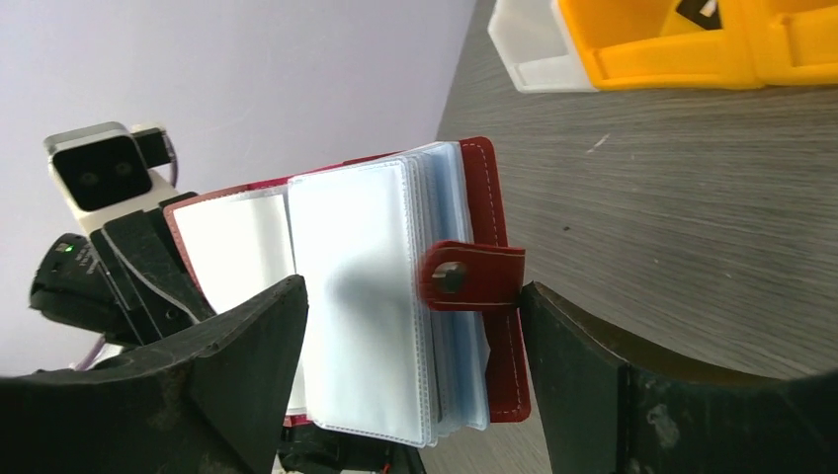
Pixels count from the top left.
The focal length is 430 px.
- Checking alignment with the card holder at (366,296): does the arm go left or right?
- Left for the card holder at (366,296).
